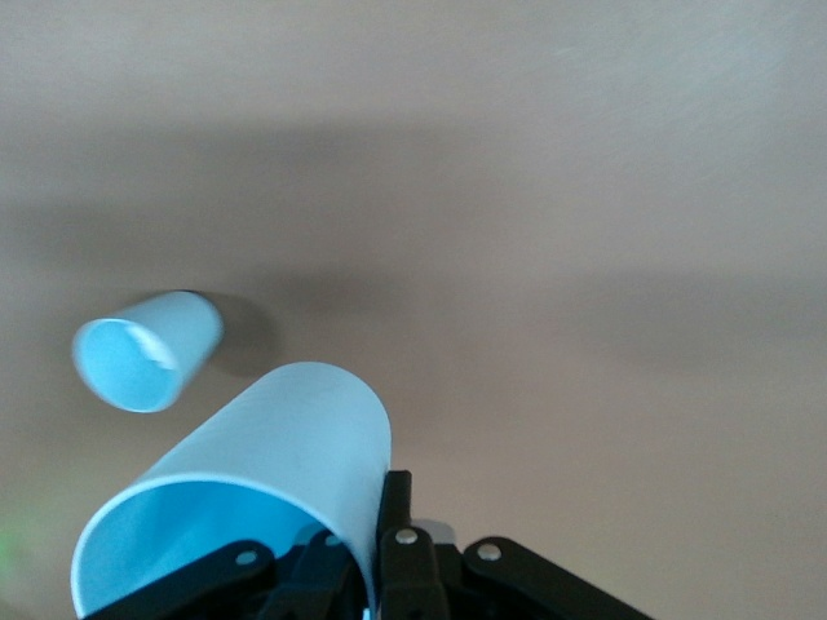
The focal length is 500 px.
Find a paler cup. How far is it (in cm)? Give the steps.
Location: (142, 349)
Opposite edges: (134, 306), (171, 403)
Size in pixels = √((171 - 134)² + (403 - 306)²) = 104 px
Physical size ≈ 7.5 cm
Depth = focal length × physical size / size in pixels = 500 × 7.5 / 104 = 36.1 cm
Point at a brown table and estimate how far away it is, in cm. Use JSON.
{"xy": [582, 194], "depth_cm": 34.0}
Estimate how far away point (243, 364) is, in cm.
44.3
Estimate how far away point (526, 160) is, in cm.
33.7
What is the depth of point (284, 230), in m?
0.386
